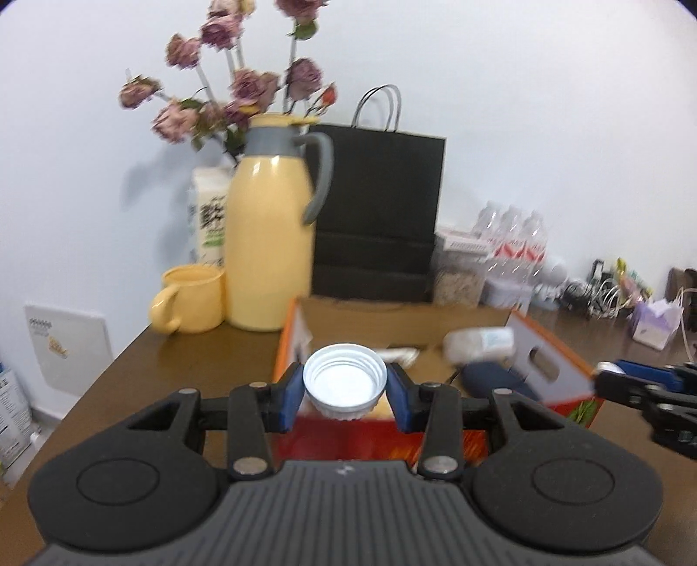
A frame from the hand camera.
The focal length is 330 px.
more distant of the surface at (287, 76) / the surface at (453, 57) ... the surface at (453, 57)
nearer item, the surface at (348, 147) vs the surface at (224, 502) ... the surface at (224, 502)
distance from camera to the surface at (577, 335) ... 55.8 centimetres
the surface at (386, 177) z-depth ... 56.0 centimetres
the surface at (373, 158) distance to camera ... 55.1 centimetres
